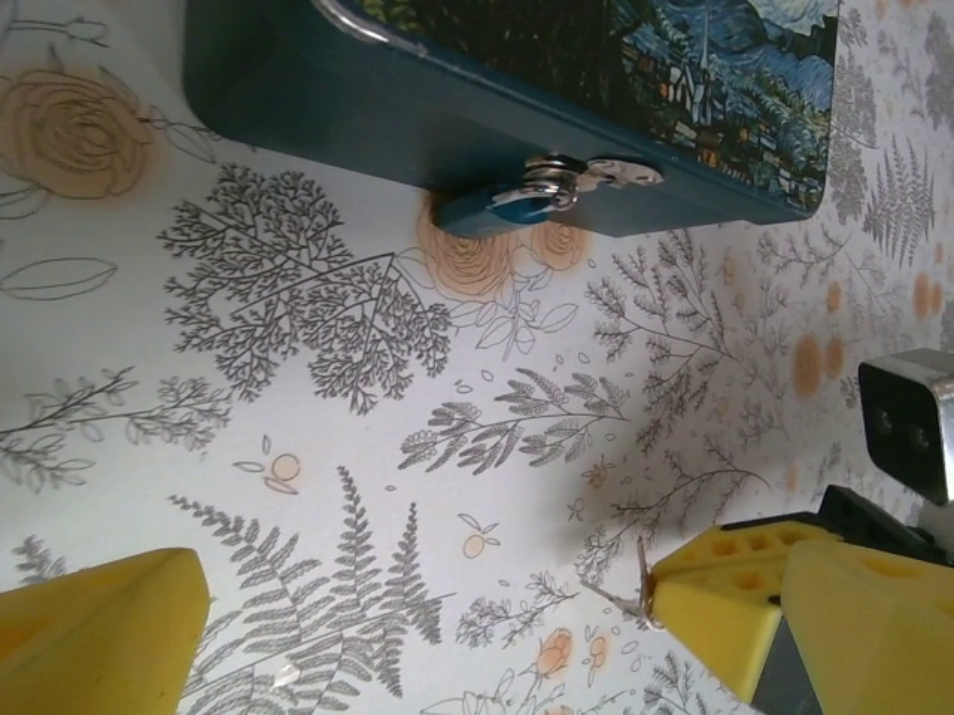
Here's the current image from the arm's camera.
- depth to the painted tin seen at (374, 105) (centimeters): 11.5
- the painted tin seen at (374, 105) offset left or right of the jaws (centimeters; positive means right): -2.3
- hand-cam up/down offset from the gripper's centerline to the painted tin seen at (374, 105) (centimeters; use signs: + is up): 6.7
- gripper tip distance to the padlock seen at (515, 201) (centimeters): 10.3
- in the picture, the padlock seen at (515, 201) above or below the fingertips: above
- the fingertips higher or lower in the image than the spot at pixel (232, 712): higher
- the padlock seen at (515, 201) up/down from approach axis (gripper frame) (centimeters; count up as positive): 4.1
